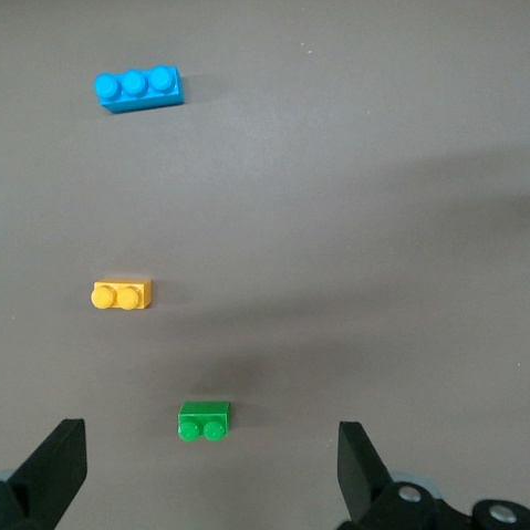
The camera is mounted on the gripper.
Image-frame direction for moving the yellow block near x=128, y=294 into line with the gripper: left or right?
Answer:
right
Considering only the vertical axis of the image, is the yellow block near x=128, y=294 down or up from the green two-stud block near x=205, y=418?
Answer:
up
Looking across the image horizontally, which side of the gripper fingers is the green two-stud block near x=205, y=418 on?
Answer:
left
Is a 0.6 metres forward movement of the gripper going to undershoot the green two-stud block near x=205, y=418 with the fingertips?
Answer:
no
